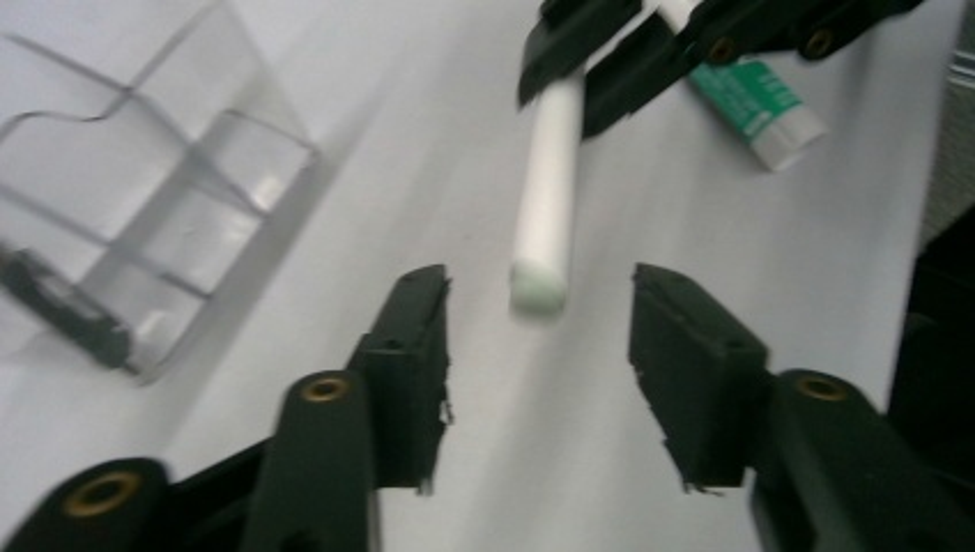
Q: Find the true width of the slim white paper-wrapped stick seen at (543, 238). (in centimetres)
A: 1.1
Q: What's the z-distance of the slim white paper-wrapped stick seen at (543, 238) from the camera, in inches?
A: 4.3
